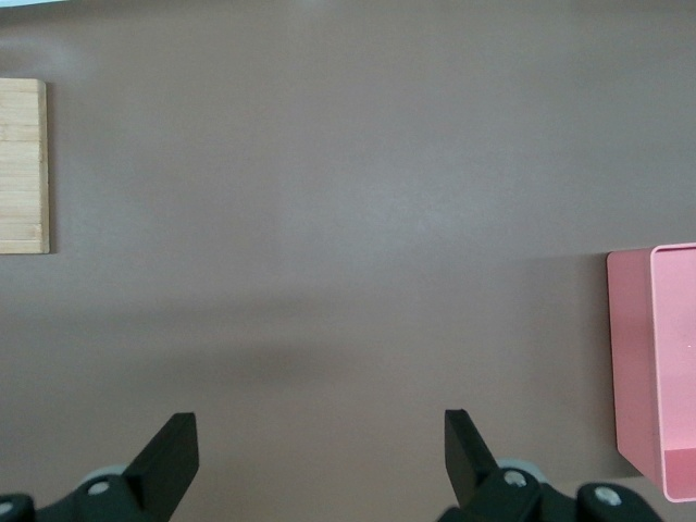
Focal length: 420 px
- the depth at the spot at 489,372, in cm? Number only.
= 60.8
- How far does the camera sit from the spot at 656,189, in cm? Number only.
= 60.5
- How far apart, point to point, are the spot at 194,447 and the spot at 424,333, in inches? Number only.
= 19.0
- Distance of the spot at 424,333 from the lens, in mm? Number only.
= 605
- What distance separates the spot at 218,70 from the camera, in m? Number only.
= 0.588
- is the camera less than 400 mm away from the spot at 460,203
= no
